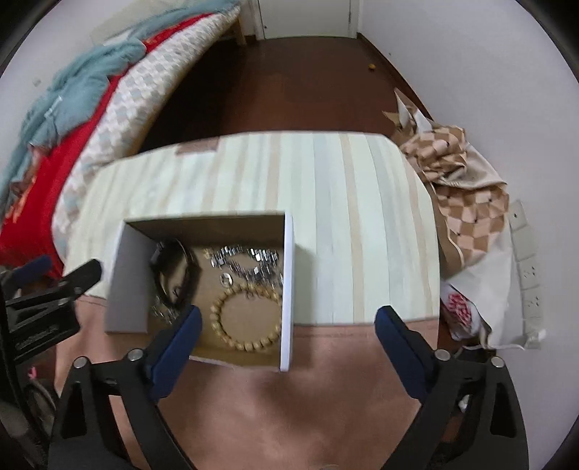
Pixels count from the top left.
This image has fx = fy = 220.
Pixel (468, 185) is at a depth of 44.7 cm.
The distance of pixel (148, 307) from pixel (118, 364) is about 19.2 cm.
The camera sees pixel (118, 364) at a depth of 5.7 cm.
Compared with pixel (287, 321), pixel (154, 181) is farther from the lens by 13.8 cm.
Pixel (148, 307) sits 21.8 cm from the camera.
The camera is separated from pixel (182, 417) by 17.5 cm.
